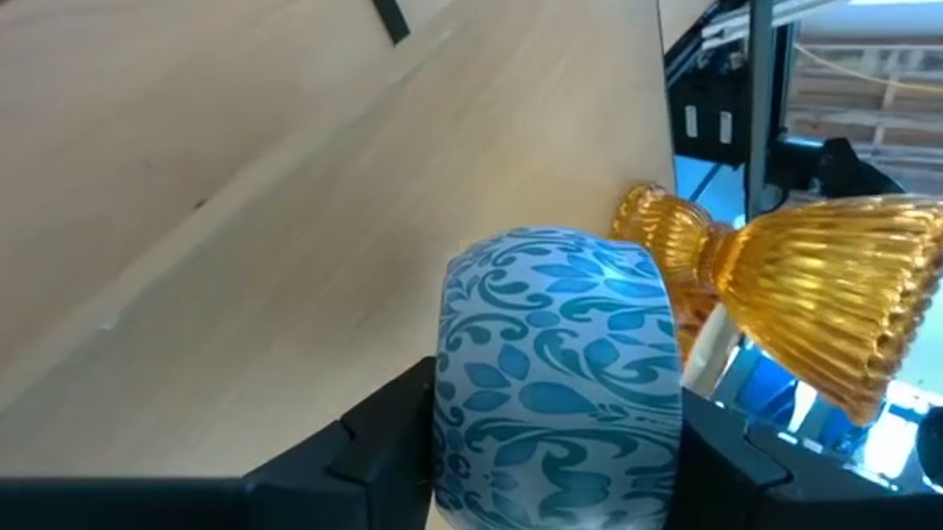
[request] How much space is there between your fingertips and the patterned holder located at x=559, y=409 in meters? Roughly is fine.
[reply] 0.03
